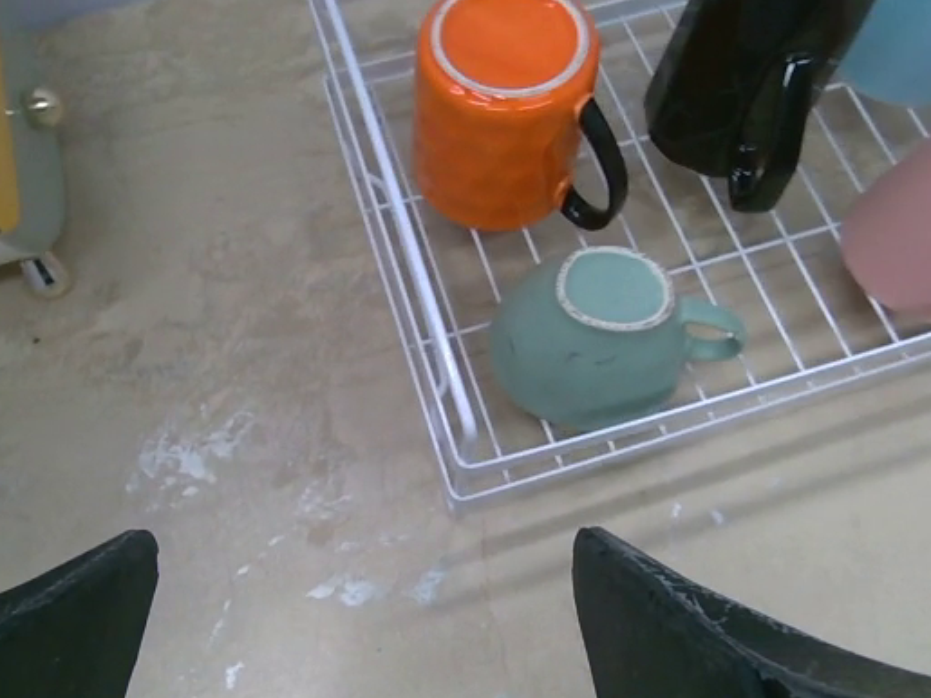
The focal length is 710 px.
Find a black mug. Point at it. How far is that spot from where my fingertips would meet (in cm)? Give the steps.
Where the fingertips would meet: at (362, 544), depth ≈ 14.8 cm
Black mug: at (751, 56), depth ≈ 31.8 cm
Forward = object depth − fingertip depth = 31.8 − 14.8 = 17.0 cm
Right of the fingertips ≈ 16.8 cm
Down from the fingertips ≈ -19.3 cm
Total distance = √(forward² + right² + down²) = √(17.0² + 16.8² + (-19.3)²) = 30.7 cm
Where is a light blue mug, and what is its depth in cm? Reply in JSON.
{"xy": [908, 58], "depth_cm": 36.7}
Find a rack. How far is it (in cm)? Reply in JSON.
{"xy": [823, 339], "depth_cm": 40.1}
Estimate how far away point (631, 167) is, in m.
0.44
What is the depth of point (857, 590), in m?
0.36
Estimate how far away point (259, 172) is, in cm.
44.6
